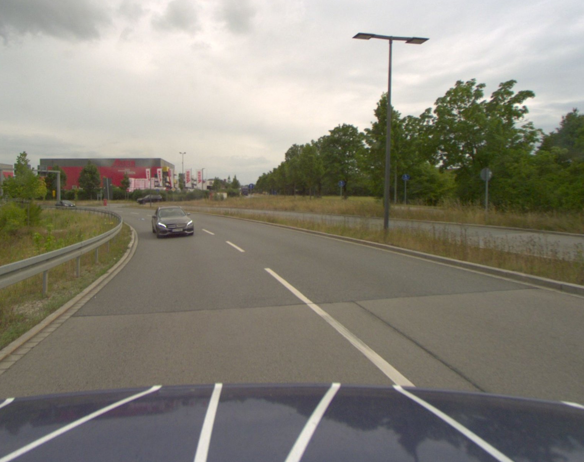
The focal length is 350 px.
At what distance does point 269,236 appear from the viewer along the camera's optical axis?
15.4 meters

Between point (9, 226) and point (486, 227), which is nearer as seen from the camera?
point (486, 227)

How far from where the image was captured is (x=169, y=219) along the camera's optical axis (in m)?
15.9

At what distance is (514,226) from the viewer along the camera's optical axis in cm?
1575

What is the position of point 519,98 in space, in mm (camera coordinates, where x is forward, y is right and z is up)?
(25898, 14279, 8708)

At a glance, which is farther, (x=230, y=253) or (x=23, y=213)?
(x=23, y=213)

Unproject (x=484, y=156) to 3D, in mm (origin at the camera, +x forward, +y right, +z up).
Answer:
(23742, 11173, 4561)

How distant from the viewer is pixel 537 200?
2085cm

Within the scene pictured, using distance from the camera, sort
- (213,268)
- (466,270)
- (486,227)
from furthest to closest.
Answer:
(486,227)
(213,268)
(466,270)

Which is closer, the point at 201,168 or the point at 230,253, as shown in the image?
the point at 230,253

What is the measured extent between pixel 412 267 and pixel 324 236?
5.88 metres

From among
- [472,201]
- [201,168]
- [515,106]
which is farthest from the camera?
[201,168]

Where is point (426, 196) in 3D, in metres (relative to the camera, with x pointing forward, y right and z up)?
(36.19, 12.10, 3.42)

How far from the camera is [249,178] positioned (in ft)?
131

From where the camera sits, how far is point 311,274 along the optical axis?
815cm

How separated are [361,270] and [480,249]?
377 centimetres

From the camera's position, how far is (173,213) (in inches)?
740

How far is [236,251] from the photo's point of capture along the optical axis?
11.7 meters

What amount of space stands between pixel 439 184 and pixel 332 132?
21060mm

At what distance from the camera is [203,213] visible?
31925 millimetres

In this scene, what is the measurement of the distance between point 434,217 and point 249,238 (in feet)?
34.8

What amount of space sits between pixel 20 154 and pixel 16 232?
569 centimetres

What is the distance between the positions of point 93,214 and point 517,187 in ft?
104
